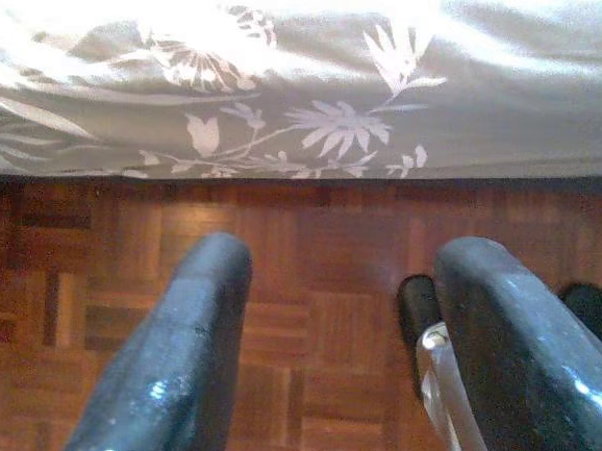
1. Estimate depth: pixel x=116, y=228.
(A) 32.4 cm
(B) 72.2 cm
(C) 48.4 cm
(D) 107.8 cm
(B) 72.2 cm
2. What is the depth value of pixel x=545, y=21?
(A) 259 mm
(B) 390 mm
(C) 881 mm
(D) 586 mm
(A) 259 mm
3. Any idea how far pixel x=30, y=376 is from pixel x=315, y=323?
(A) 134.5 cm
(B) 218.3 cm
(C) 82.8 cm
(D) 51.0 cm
(D) 51.0 cm
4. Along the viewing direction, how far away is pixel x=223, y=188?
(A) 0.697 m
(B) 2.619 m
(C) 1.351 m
(A) 0.697 m
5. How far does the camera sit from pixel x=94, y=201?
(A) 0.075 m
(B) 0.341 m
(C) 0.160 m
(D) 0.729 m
(D) 0.729 m
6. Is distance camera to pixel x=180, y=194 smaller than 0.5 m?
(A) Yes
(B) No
(B) No
